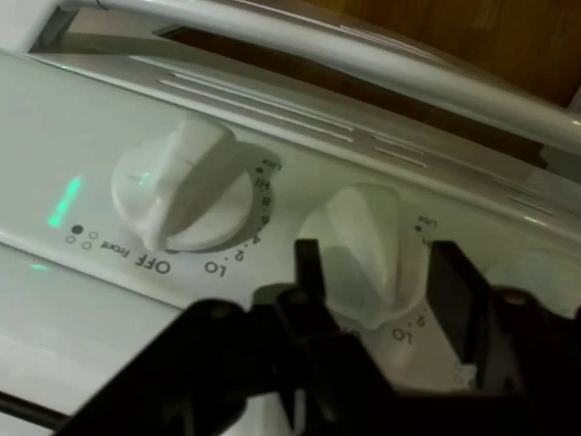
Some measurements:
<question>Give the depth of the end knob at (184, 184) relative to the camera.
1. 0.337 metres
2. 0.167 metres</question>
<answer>2. 0.167 metres</answer>
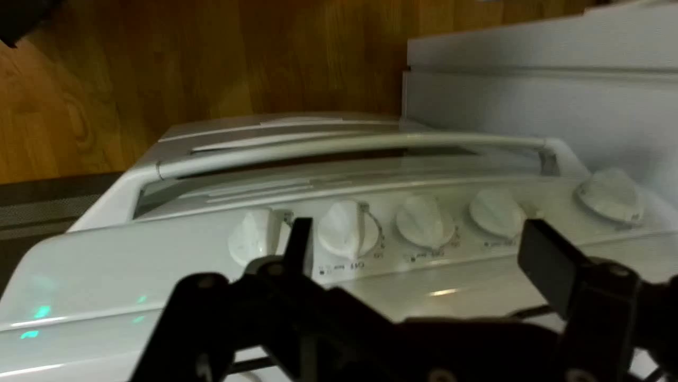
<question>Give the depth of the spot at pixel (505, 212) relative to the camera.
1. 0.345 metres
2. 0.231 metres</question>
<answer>1. 0.345 metres</answer>
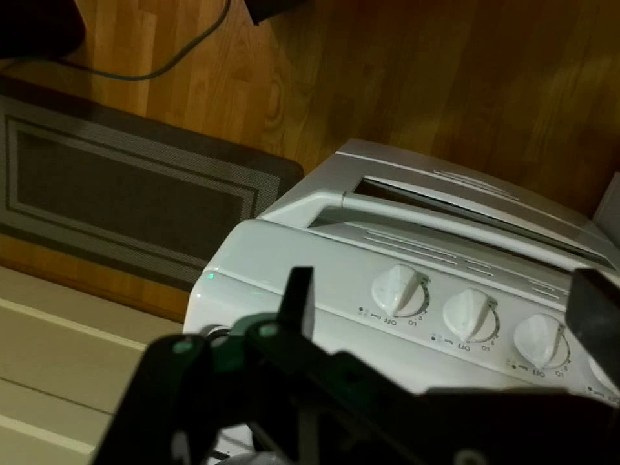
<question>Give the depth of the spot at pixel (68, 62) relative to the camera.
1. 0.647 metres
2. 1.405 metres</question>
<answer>2. 1.405 metres</answer>
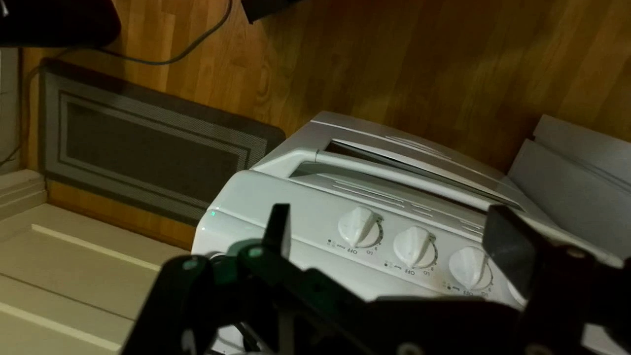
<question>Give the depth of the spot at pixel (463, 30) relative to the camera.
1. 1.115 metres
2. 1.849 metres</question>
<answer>1. 1.115 metres</answer>
